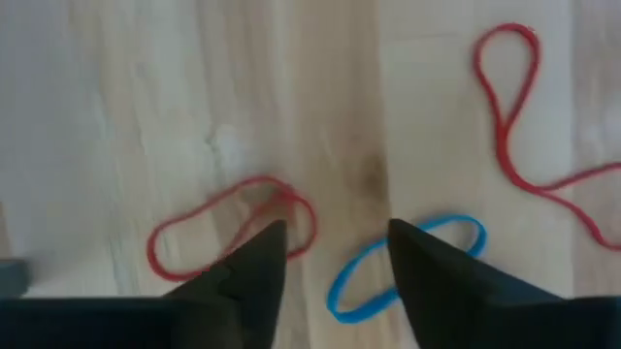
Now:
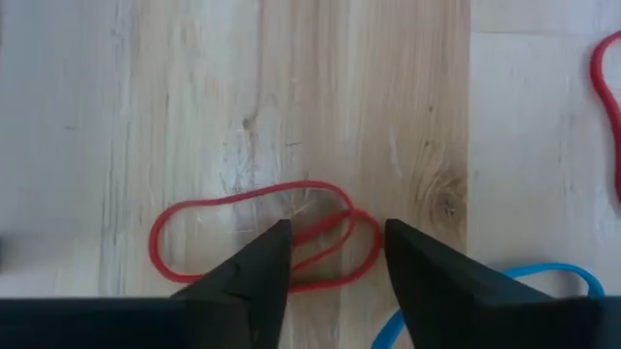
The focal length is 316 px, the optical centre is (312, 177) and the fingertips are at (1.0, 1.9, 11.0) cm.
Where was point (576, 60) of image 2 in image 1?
[463, 56]
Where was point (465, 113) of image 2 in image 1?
[379, 113]
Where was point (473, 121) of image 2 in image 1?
[387, 118]
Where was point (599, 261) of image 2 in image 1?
[487, 208]
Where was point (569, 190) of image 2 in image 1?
[464, 157]
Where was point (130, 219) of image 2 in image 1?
[130, 227]
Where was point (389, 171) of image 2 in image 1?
[325, 161]
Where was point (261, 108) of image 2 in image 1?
[218, 127]
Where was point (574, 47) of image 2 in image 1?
[461, 45]
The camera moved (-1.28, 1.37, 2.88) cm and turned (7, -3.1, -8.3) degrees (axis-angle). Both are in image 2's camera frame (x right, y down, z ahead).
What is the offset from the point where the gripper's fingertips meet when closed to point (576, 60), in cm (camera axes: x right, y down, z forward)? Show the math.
Match in image 1: (463, 56)
Lens distortion: small
Without the rotation = (463, 56) rotated by (-7, 3.1, 8.3) degrees = (492, 119)
Shift in x = 492 - 576 = -84 px
Pixels from centre = 492 - 312 = 180 px
Depth = (focal length · move right - pixels from centre · move ahead) / shift = (316 · (-1.28) - 180 · 2.88) / (-84) = (-404.48 - 518.4) / (-84) = -922.88 / (-84) = 11.0 cm
Right of the camera ≈ 9.4 cm
Down from the camera ≈ -4.1 cm
From the fingertips = (right, down, depth) - fingertips = (9.4, -4.1, 11.0) - (1.0, 1.9, 11.0) = (8.4, -6.0, 0.0) cm
Is that point where the fingertips would close? no
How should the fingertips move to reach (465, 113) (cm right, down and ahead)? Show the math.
Match in image 1: (379, 113)
Lens distortion: small
Without the rotation = (379, 113) rotated by (-7, 3.1, 8.3) degrees = (402, 163)
Shift in x = 402 - 465 = -63 px
Pixels from centre = 402 - 312 = 90 px
Depth = (focal length · move right - pixels from centre · move ahead) / shift = (316 · (-1.28) - 90 · 2.88) / (-63) = (-404.48 - 259.2) / (-63) = -663.68 / (-63) = 10.5 cm
Right of the camera = (x - centre x) · depth / focal length = (465 - 312) · 10.5 / 316 = 5.1 cm
Down from the camera = (y - centre y) · depth / focal length = (113 - 177) · 10.5 / 316 = -2.1 cm
From the fingertips = (right, down, depth) - fingertips = (5.1, -2.1, 10.5) - (1.0, 1.9, 11.0) = (4.1, -4.0, -0.5) cm
Is that point where the fingertips would close? no
